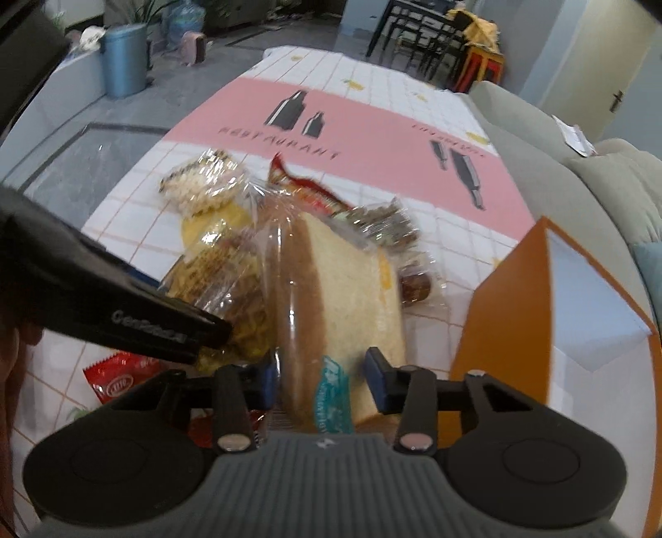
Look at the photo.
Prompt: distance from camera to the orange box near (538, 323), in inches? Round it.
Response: 6 inches

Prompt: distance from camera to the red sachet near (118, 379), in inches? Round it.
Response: 7 inches

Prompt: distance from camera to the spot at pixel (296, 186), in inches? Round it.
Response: 9 inches

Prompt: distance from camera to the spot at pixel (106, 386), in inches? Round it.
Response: 6 inches

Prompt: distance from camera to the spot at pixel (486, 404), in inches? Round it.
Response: 3 inches

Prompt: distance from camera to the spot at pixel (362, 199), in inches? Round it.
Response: 14 inches

